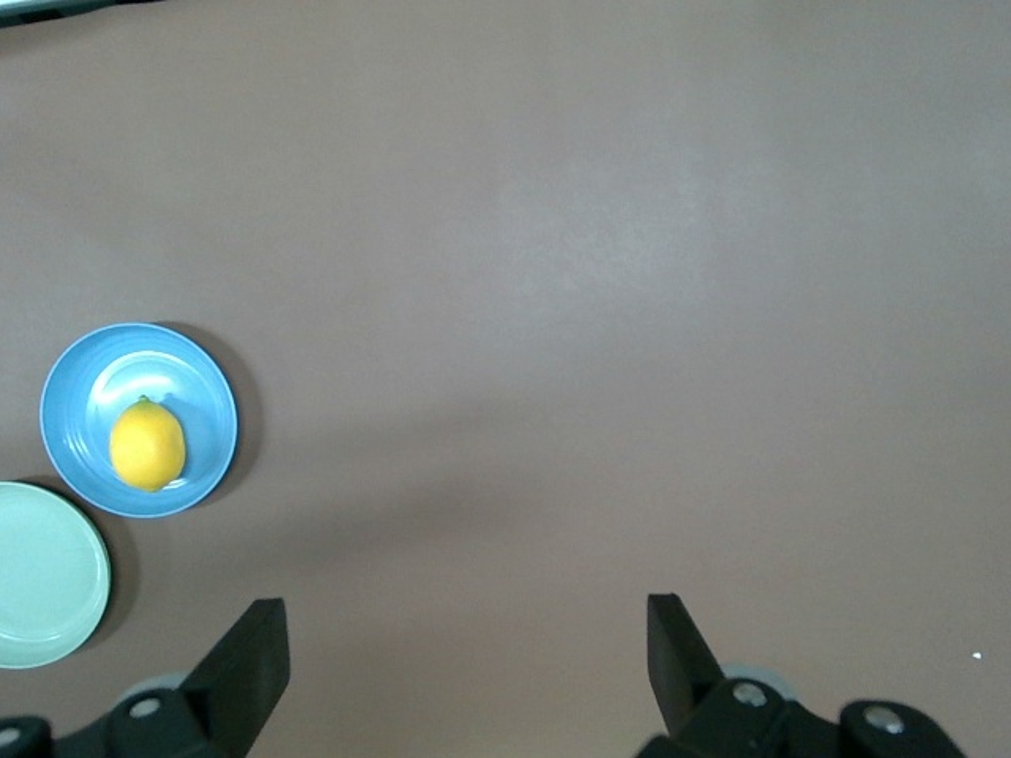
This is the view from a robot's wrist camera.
Q1. The lemon less wide than 17 cm? (yes/no)
A1. Yes

Q2. Let's figure out how wide the blue plate located at (124, 362) is.
A2. Roughly 19.6 cm

